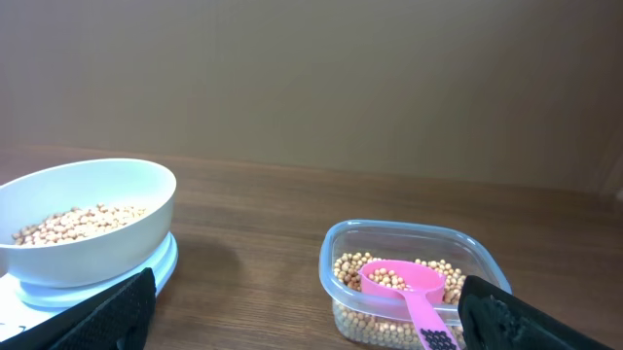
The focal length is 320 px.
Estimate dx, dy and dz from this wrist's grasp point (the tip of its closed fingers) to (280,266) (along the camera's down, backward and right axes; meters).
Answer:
(0.075, -0.280, -0.032)

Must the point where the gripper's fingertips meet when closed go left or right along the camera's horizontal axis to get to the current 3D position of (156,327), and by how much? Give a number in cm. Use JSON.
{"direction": "left", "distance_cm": 14.1}

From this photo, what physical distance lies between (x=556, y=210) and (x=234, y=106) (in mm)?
601

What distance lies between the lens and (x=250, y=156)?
2.099 ft

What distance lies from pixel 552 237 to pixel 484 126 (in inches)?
8.49

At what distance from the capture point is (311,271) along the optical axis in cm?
36.9

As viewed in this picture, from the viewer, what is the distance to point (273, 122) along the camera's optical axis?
60.6 cm

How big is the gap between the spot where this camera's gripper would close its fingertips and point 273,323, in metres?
0.24

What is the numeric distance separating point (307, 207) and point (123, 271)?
0.27 m

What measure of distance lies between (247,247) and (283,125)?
0.28m

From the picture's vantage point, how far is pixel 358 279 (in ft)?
1.05

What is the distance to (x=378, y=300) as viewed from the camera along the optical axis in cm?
24.0

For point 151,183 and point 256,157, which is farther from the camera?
point 256,157

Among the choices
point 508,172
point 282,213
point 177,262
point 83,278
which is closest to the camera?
point 83,278

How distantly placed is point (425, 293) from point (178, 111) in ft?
1.80

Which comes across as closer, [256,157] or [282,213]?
[282,213]

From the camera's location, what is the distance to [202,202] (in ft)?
1.62

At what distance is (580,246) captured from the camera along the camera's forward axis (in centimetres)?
44.5

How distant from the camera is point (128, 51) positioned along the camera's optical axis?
57.3cm

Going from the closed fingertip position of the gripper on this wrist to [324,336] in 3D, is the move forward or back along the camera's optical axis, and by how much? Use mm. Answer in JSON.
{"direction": "forward", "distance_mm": 197}

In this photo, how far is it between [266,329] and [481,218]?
38.1cm

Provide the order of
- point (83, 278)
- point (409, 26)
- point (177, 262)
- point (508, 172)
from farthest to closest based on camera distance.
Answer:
point (508, 172) → point (409, 26) → point (177, 262) → point (83, 278)

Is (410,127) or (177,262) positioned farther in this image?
(410,127)

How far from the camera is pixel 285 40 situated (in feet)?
1.77

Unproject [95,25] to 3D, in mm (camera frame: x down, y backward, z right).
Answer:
(-267, -559, -380)

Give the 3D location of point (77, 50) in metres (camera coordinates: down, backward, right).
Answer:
(-0.232, -0.581, -0.429)

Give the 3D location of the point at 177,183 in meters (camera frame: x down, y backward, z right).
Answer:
(0.015, -0.548, -0.227)
